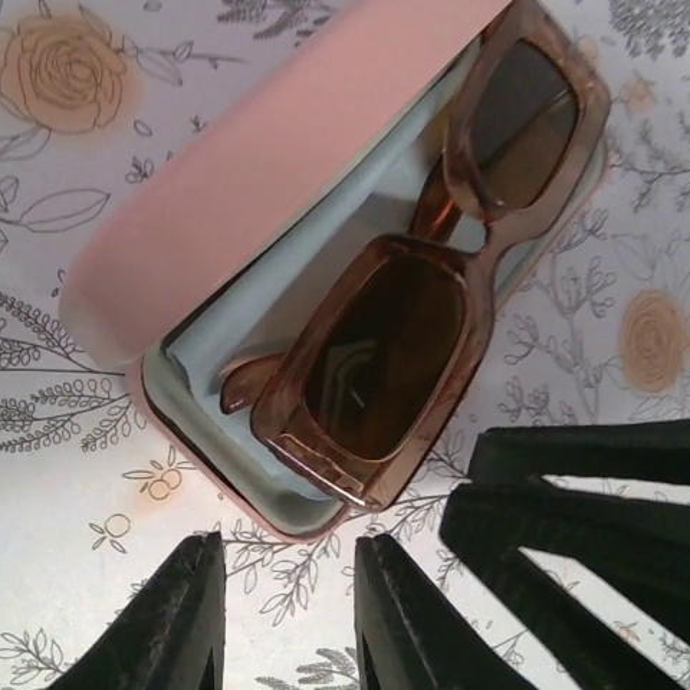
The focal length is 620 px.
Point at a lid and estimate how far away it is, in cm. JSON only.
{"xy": [226, 197], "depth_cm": 7.1}
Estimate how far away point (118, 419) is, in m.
0.148
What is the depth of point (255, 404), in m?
0.141
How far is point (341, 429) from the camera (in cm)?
14.4
